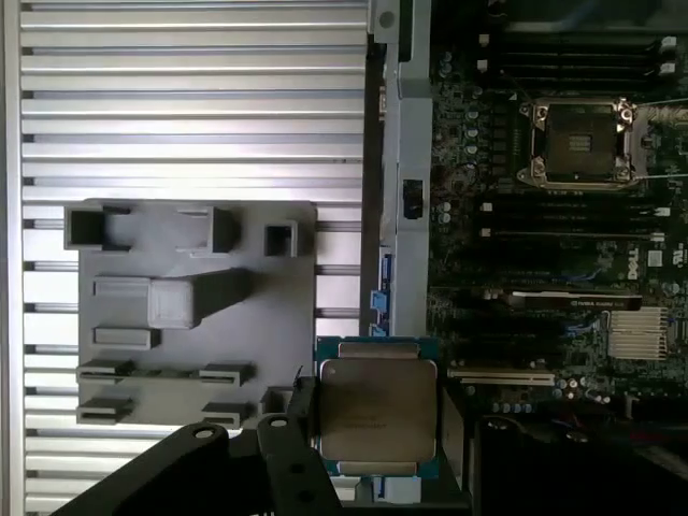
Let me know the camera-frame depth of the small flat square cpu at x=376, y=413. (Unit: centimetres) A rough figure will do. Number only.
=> 16
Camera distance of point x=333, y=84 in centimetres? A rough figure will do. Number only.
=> 38
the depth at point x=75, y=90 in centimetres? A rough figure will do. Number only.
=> 39
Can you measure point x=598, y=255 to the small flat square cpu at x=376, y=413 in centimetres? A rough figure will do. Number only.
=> 30
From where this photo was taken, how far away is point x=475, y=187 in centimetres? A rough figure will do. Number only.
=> 36
